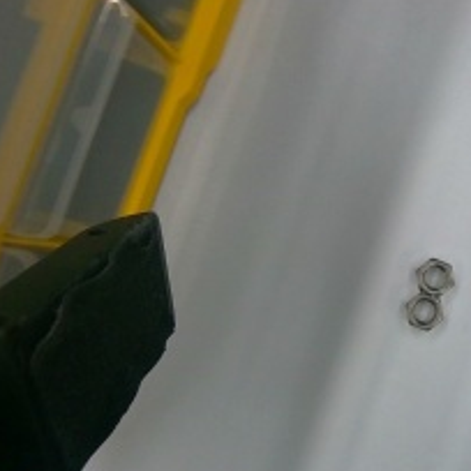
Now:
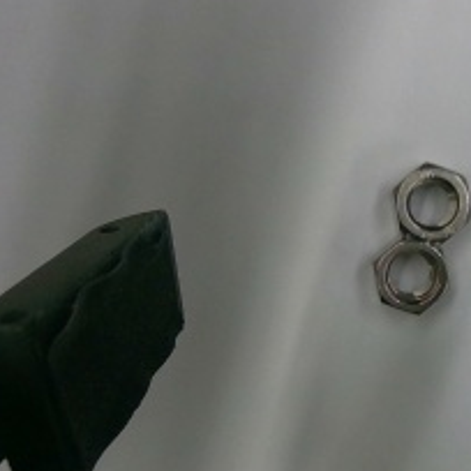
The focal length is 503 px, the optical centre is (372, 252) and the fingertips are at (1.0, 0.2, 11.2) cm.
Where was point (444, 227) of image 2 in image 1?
[440, 288]
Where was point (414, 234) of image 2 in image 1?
[426, 291]
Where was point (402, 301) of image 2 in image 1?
[420, 323]
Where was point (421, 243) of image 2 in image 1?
[429, 296]
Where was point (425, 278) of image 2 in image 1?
[432, 314]
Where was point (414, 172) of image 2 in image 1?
[427, 262]
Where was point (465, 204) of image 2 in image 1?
[450, 278]
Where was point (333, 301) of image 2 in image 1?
[385, 323]
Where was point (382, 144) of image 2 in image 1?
[412, 247]
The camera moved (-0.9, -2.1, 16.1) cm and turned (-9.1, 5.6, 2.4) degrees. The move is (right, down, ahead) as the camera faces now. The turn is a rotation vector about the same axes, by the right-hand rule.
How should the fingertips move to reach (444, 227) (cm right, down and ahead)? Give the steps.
In image 1: (440, 288)
Lens distortion: small
With the camera's turn undone = (440, 288) rotated by (9.1, -5.6, -2.4) degrees = (390, 206)
Disparity in x = 390 - 444 = -54 px
Pixels from centre = 390 - 372 = 18 px
Depth = (focal length * move right - pixels from centre * move ahead) / disparity = (503 * (-0.9) - 18 * 16.1) / (-54) = (-452.7 - 289.8) / (-54) = -742.5 / (-54) = 13.8 cm
Right of the camera = (x - centre x) * depth / focal length = (444 - 372) * 13.8 / 503 = 2.0 cm
Down from the camera = (y - centre y) * depth / focal length = (227 - 252) * 13.8 / 503 = -0.7 cm
From the fingertips = (right, down, depth) - fingertips = (2.0, -0.7, 13.8) - (1.0, 0.2, 11.2) = (1.0, -0.9, 2.6) cm
Between the fingers? no
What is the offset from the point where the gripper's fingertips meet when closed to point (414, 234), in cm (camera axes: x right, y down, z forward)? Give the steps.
In image 1: (426, 291)
Lens distortion: small
With the camera's turn undone = (426, 291) rotated by (9.1, -5.6, -2.4) degrees = (376, 210)
Disparity in x = 376 - 414 = -38 px
Pixels from centre = 376 - 372 = 4 px
Depth = (focal length * move right - pixels from centre * move ahead) / disparity = (503 * (-0.9) - 4 * 16.1) / (-38) = (-452.7 - 64.4) / (-38) = -517.1 / (-38) = 13.6 cm
Right of the camera = (x - centre x) * depth / focal length = (414 - 372) * 13.6 / 503 = 1.1 cm
Down from the camera = (y - centre y) * depth / focal length = (234 - 252) * 13.6 / 503 = -0.5 cm
From the fingertips = (right, down, depth) - fingertips = (1.1, -0.5, 13.6) - (1.0, 0.2, 11.2) = (0.1, -0.7, 2.4) cm
Between the fingers? no
